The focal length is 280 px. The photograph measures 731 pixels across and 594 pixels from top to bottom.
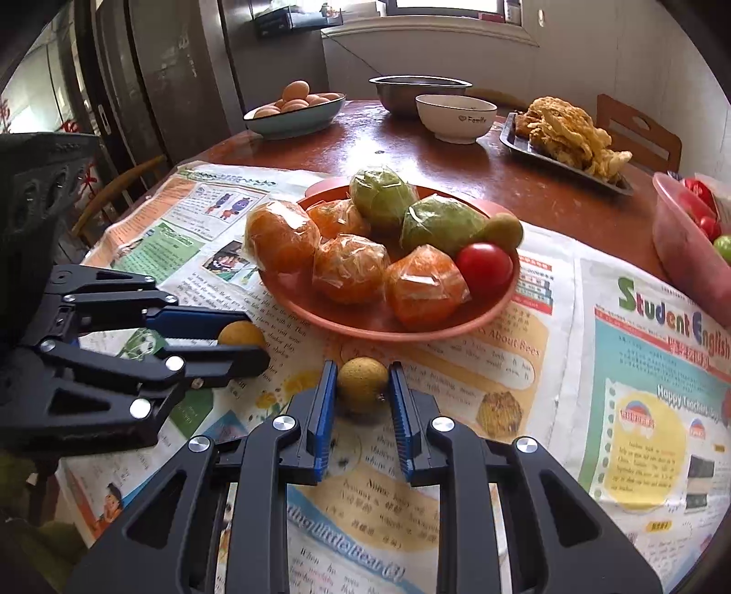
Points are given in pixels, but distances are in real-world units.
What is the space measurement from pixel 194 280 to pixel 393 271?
159 mm

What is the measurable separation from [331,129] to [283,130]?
0.08 m

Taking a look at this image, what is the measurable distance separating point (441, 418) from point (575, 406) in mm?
92

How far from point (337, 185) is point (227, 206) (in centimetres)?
13.4

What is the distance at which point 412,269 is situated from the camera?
126 millimetres

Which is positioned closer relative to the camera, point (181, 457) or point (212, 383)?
point (181, 457)

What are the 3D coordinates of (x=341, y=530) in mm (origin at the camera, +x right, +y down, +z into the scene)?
(-9, 96, 89)

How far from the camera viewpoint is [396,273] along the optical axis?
0.13m

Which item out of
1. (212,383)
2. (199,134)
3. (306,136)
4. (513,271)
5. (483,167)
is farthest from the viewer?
(199,134)

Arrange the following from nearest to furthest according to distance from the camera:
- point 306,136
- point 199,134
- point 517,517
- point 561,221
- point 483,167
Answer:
point 517,517
point 561,221
point 483,167
point 306,136
point 199,134

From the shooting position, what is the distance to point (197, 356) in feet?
0.35

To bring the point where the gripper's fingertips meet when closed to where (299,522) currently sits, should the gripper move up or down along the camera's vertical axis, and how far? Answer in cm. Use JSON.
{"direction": "down", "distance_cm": 5.9}

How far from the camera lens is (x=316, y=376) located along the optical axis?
13.7cm

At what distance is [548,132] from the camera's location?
0.28 metres

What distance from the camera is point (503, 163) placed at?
0.928 ft

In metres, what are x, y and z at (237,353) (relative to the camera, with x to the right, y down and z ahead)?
(-0.057, 0.024, 0.119)

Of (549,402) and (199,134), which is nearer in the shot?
(549,402)

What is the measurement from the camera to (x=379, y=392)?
0.11 metres

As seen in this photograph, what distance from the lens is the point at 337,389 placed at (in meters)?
0.12

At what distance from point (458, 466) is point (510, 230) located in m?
0.12

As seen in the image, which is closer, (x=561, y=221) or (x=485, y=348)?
(x=485, y=348)

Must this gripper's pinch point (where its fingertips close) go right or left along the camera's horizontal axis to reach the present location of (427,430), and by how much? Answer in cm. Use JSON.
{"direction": "right", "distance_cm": 1.9}

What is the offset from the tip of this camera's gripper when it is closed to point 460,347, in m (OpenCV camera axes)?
(0.050, -0.013, 0.010)

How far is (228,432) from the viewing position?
0.12 metres

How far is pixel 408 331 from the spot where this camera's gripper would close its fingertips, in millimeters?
32

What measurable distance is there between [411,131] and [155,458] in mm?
471

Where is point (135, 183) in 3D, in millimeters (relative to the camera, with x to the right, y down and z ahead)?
(-1347, -699, 1141)
